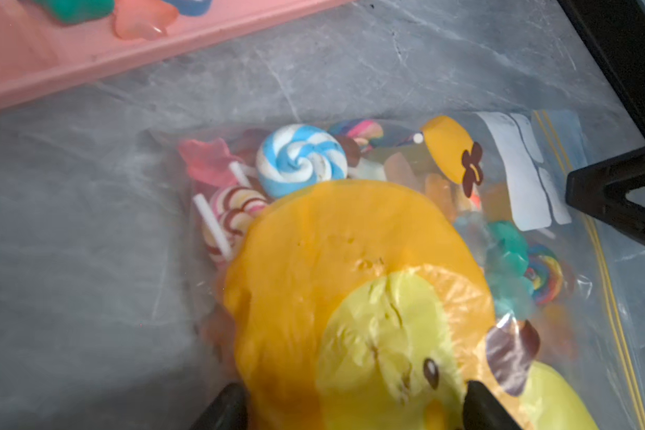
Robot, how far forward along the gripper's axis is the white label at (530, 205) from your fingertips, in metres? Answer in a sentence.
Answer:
Depth-wise, along the approach, the white label at (530, 205) lies in front of the fingers by 0.08 meters.
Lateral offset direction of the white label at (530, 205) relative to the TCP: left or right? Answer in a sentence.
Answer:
Horizontally, the white label at (530, 205) is offset from the gripper to the right.
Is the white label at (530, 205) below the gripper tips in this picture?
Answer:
No.
